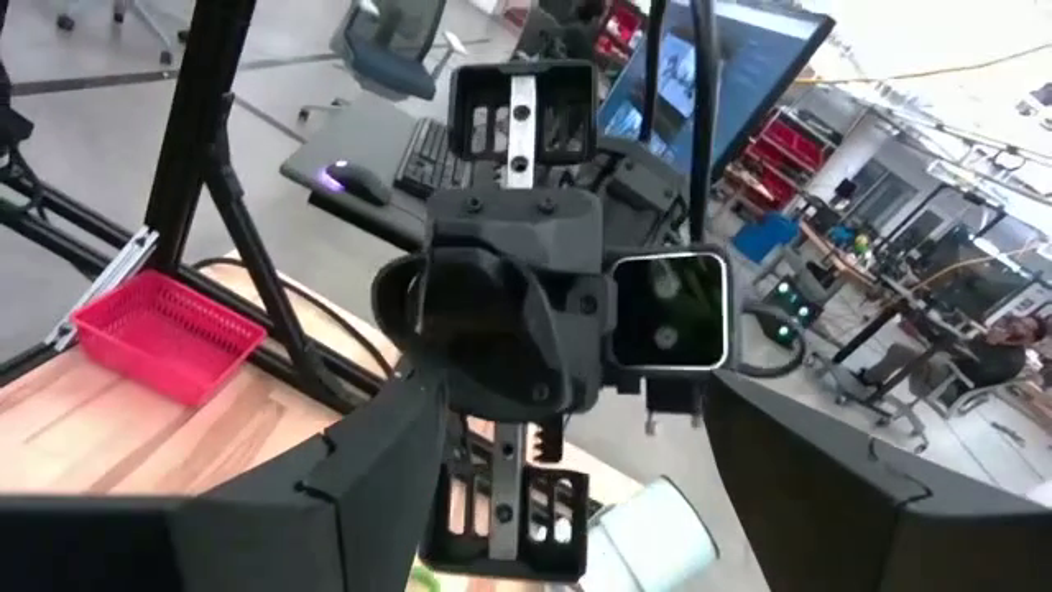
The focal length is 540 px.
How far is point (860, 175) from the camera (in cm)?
509.1
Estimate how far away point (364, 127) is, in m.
1.209
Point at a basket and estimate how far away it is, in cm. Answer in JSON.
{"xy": [158, 334], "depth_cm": 61.4}
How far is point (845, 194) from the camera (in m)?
5.190
